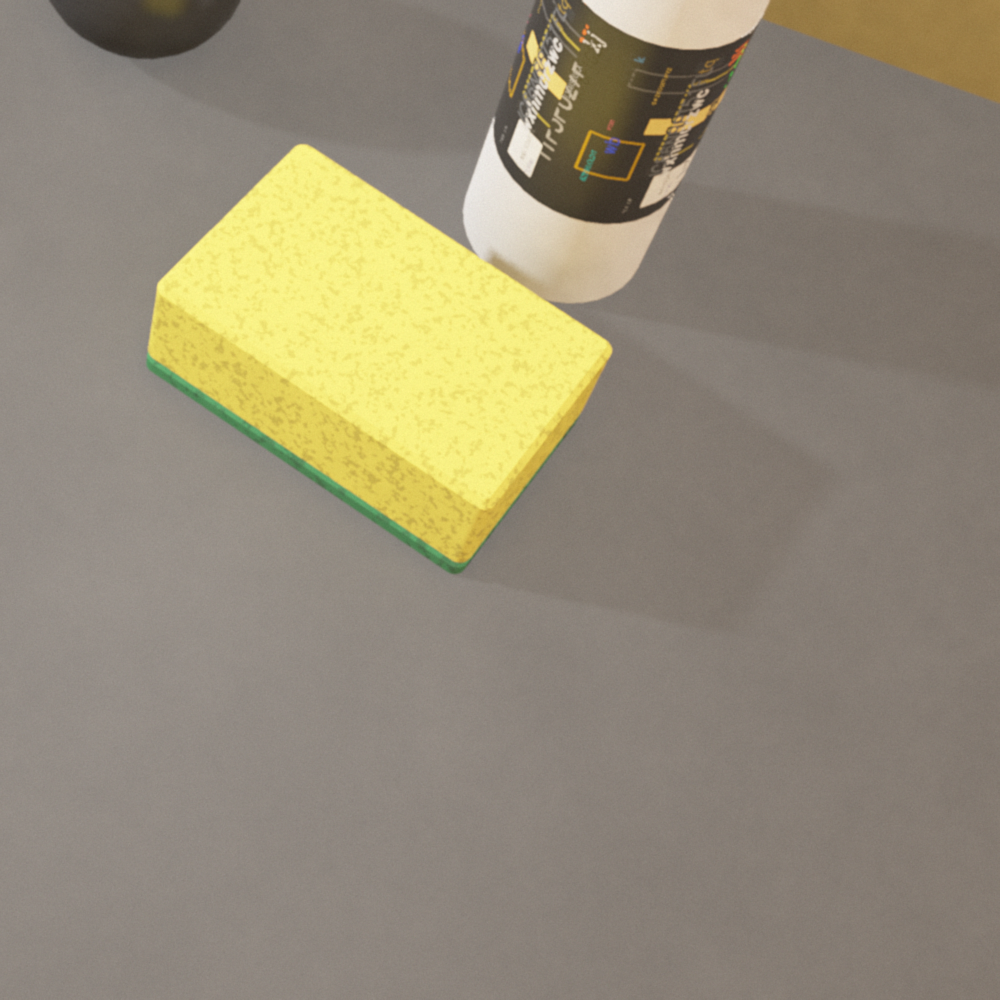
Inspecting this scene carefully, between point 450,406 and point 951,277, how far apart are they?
0.705 ft

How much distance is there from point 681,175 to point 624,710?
0.161m

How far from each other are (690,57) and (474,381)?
0.345ft

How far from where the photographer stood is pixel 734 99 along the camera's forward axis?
26.54 inches

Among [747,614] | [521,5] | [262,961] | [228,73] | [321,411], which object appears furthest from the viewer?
[521,5]

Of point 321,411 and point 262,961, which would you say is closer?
point 262,961

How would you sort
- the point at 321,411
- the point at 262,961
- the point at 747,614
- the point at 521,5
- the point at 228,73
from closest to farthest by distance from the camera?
1. the point at 262,961
2. the point at 321,411
3. the point at 747,614
4. the point at 228,73
5. the point at 521,5

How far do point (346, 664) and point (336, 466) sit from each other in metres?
0.056

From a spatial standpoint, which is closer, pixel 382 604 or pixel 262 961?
pixel 262 961

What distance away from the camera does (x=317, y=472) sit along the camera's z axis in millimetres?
549

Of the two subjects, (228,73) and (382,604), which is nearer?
(382,604)

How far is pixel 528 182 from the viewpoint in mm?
572

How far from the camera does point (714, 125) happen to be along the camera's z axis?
66.5 centimetres

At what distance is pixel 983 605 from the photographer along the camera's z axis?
1.932 ft

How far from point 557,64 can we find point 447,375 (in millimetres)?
91

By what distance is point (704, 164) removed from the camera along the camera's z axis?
655mm

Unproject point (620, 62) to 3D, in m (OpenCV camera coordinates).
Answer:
(0.032, -0.118, 0.521)

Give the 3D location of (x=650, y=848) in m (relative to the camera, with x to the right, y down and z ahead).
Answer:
(0.041, 0.094, 0.521)

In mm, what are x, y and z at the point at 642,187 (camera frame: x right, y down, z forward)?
(42, -91, 565)

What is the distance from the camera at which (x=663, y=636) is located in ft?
1.824

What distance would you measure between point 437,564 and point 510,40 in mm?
211

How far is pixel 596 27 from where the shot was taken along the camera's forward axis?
20.33 inches

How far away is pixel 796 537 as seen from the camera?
585 millimetres
